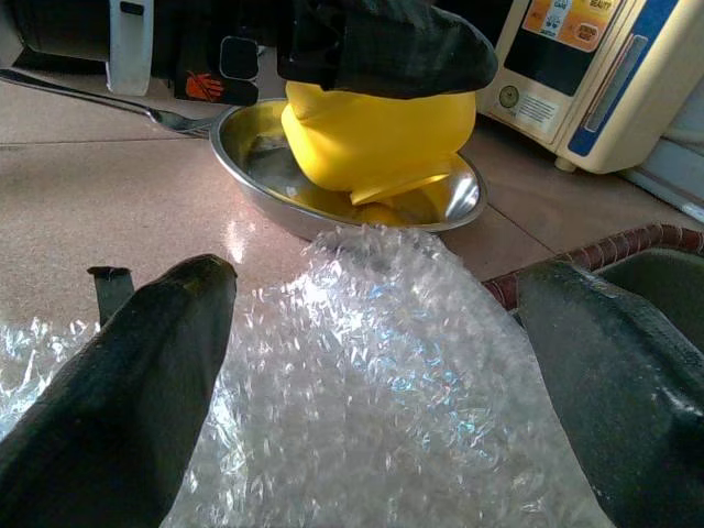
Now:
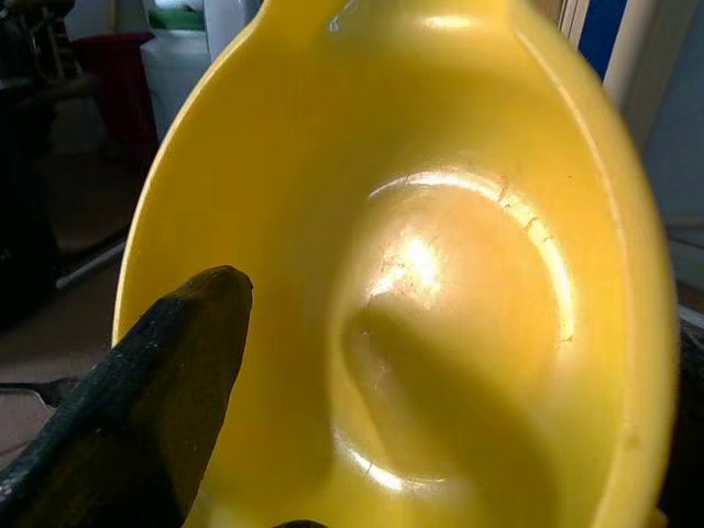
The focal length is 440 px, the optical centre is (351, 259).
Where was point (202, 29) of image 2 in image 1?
out of view
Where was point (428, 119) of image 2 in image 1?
out of view
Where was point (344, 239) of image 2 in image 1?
out of view
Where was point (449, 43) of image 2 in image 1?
out of view
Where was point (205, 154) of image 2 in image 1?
out of view
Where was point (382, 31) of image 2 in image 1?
out of view
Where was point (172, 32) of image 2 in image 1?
out of view
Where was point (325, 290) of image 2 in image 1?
out of view
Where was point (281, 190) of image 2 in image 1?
out of view
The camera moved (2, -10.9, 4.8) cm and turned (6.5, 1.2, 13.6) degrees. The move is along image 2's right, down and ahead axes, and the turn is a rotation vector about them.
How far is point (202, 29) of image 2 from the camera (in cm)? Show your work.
Match in image 1: out of view, so can't triangulate
Estimated depth: about 41.7 cm
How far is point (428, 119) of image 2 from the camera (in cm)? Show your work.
Match in image 1: out of view, so can't triangulate
Estimated depth: about 10.3 cm
